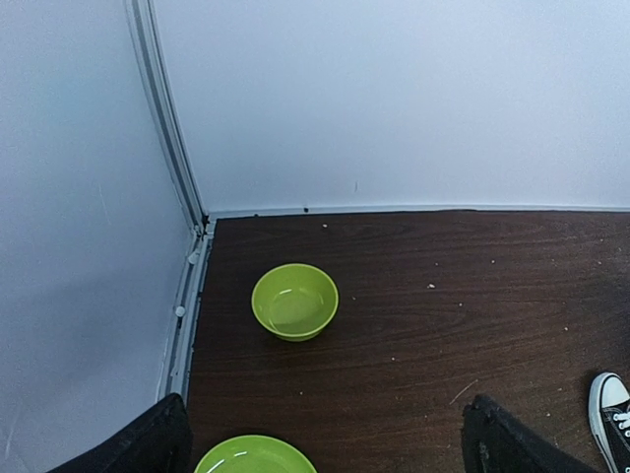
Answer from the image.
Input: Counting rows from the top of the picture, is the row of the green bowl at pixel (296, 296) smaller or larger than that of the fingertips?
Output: smaller
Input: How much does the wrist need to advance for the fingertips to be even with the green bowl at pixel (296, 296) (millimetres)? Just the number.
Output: 337
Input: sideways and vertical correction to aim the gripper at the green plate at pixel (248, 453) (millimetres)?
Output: left by 89 and down by 266
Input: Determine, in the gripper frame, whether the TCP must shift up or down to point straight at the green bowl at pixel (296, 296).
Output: down
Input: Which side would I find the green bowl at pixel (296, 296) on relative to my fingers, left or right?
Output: left
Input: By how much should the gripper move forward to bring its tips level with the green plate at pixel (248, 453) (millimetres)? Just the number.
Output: 135
